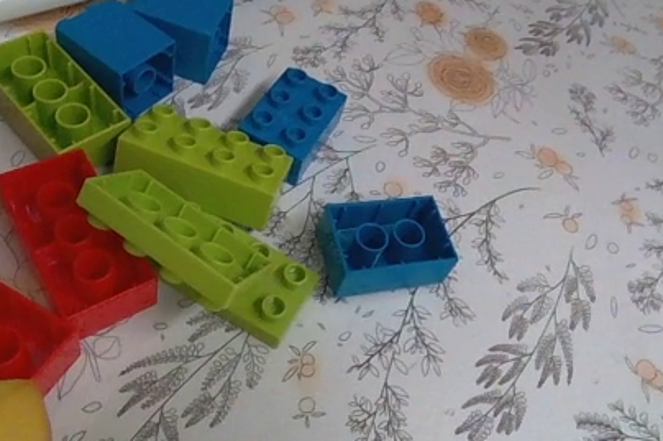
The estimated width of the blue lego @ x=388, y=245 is 3.5 centimetres.
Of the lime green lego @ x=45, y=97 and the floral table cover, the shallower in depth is the lime green lego.
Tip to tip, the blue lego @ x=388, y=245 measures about 5.1 centimetres.
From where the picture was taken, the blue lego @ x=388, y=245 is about 25.5 centimetres away.
